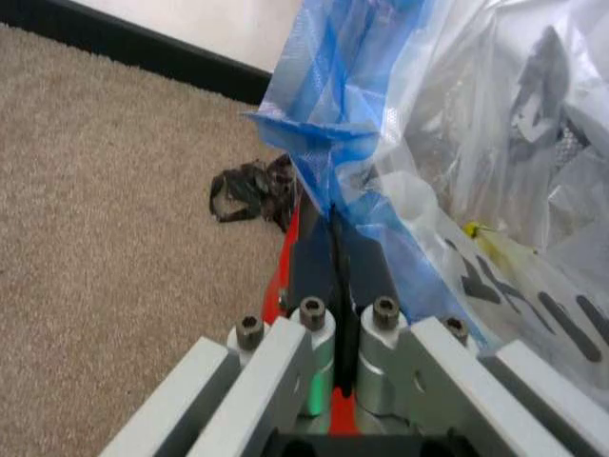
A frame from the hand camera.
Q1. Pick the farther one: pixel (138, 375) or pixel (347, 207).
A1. Between pixel (138, 375) and pixel (347, 207), the greater distance from the camera belongs to pixel (138, 375).

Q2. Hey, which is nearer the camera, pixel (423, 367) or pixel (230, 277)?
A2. Between pixel (423, 367) and pixel (230, 277), the one closer to the camera is pixel (423, 367).

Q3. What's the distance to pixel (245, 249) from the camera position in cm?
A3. In camera coordinates, pixel (245, 249) has a depth of 39.7 cm.

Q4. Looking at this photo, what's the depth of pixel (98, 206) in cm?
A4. Pixel (98, 206) appears at a camera distance of 34.8 cm.

